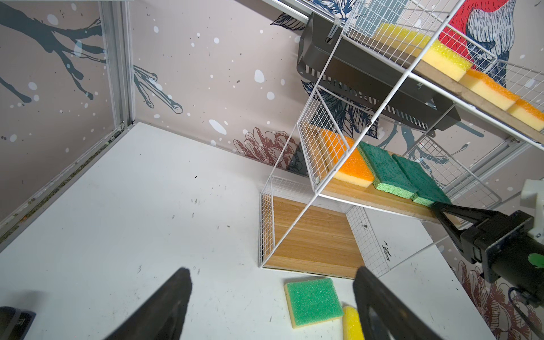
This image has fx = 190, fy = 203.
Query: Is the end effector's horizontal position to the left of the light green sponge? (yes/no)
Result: Yes
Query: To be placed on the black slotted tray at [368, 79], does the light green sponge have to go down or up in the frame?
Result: up
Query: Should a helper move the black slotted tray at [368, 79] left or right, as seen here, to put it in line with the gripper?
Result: left
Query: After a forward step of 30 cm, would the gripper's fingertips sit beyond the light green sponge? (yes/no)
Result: Yes
